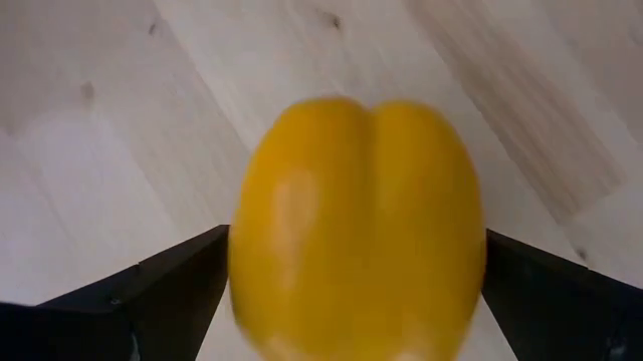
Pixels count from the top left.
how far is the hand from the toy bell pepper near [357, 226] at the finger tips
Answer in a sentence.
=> The toy bell pepper near [357, 226] lies roughly 0.031 m from the fingertips.
